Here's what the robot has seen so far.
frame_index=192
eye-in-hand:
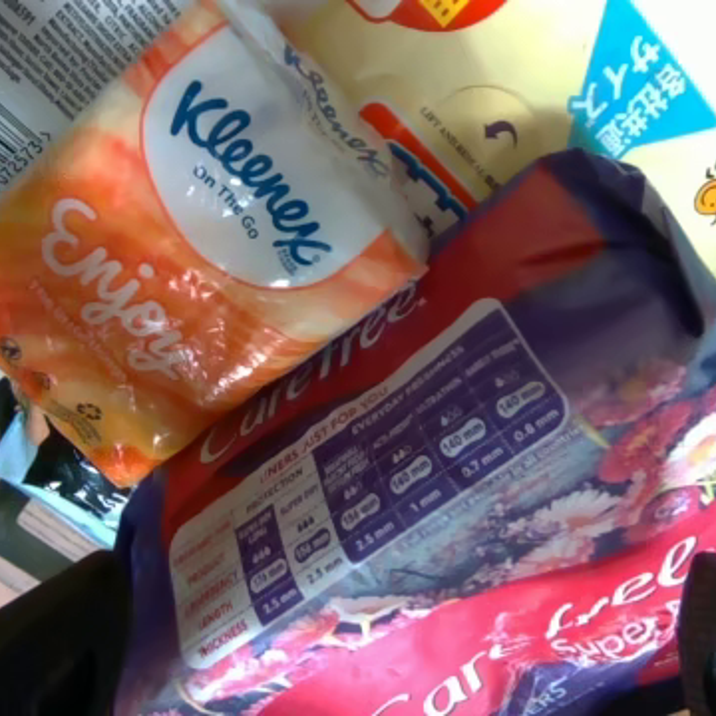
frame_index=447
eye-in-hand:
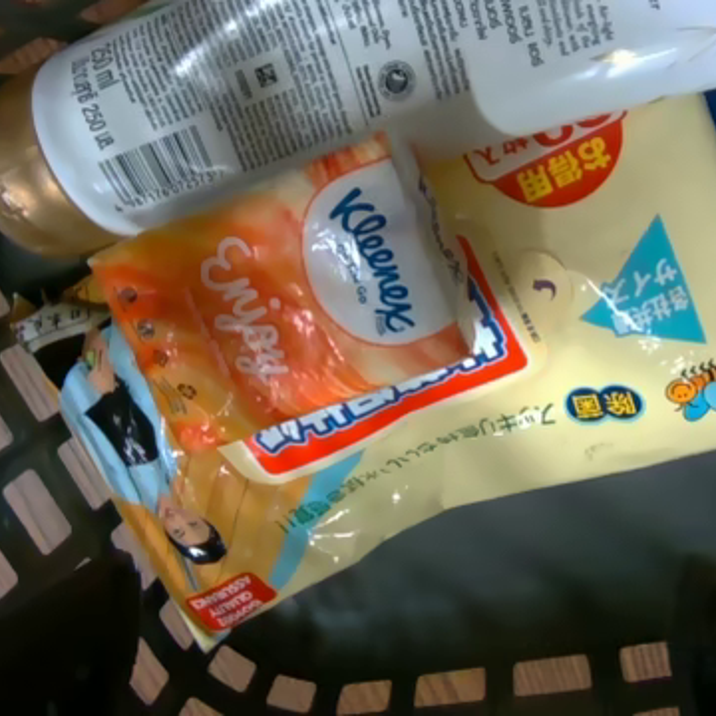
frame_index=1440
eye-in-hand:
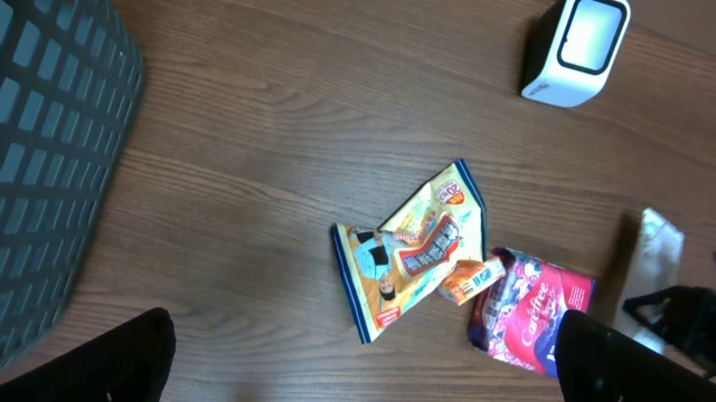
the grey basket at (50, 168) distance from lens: 288 millimeters
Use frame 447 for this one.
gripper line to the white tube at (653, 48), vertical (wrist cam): up by 72 millimeters
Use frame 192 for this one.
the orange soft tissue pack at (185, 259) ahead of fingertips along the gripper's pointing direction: 25 millimeters
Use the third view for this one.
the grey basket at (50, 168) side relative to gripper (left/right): left
